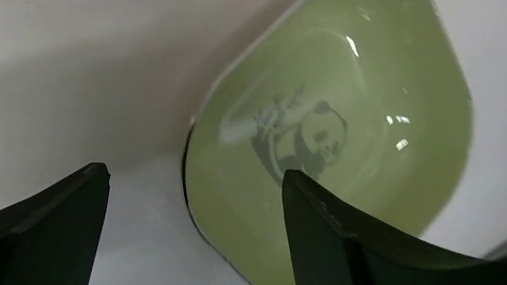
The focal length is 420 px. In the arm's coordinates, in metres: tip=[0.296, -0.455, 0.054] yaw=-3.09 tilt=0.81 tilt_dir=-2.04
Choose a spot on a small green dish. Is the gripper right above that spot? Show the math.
Small green dish: at (349, 95)
Spot straight below the gripper: (158, 152)
Offset right in the image ≈ 0.104 m
Offset up in the image ≈ 0.020 m
Image right, in the arm's axes = (cos(yaw), sin(yaw)) = (cos(-3.09), sin(-3.09)) = (-0.999, -0.052)
Image up, in the arm's axes = (-sin(yaw), cos(yaw)) = (0.052, -0.999)
Move = offset right × image right + offset up × image up = 0.104 × (-0.999, -0.052) + 0.020 × (0.052, -0.999) = (-0.103, -0.025) m
New position = tip + move = (0.296, -0.455) + (-0.103, -0.025) = (0.193, -0.480) m
Length of the move = √((-0.103)² + (-0.025)²) = 0.106 m
Lined up (within 0.02 m)? 0.106 ≥ 0.02, so no
